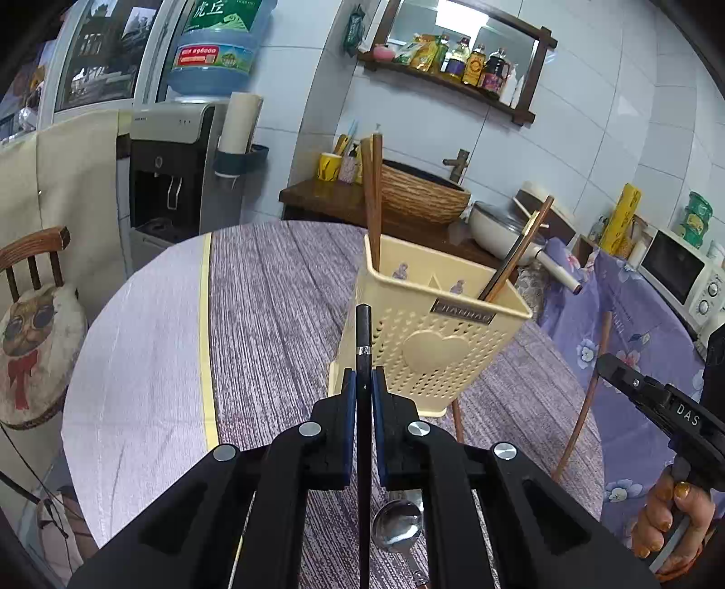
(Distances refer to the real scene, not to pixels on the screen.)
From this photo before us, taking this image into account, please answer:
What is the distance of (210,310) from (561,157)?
1.408m

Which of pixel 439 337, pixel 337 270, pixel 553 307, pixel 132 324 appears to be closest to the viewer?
pixel 439 337

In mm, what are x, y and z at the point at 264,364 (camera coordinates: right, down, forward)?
(-103, 63, 272)

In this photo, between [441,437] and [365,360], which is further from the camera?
[365,360]

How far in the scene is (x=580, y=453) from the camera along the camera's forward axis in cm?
26.7

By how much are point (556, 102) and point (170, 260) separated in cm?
147.4

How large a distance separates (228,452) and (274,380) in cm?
20.4

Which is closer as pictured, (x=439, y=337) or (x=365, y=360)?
(x=365, y=360)

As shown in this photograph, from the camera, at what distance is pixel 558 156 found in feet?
2.933

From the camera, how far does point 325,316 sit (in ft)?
1.192

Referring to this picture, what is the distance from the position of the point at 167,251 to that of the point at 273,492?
17.61 inches

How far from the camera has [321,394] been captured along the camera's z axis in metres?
0.267

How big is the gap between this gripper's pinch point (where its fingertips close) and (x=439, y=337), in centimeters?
9.3

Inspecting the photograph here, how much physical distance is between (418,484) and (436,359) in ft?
0.520

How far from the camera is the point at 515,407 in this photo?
320 millimetres

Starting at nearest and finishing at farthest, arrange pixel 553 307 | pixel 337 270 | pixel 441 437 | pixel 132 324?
pixel 441 437 → pixel 132 324 → pixel 337 270 → pixel 553 307

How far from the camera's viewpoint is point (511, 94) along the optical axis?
2.454ft

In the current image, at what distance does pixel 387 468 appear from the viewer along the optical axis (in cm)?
6.7

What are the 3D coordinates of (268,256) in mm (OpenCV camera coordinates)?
(-158, -79, 439)

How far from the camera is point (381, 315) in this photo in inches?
7.45

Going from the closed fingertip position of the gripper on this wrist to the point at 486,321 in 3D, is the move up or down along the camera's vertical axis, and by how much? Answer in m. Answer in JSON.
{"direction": "up", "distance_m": 0.022}

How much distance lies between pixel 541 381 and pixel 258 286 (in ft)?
1.537

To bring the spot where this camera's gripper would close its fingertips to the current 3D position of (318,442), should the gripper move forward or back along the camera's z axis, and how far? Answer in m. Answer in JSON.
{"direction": "back", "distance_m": 0.055}

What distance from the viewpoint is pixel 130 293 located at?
27.2 cm

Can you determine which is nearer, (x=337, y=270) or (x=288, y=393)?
(x=288, y=393)

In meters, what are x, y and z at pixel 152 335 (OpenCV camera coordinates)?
(-0.236, 0.035, 0.243)

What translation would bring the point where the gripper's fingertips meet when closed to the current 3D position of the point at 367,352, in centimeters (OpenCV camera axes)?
(0.2, -1.4, -1.0)
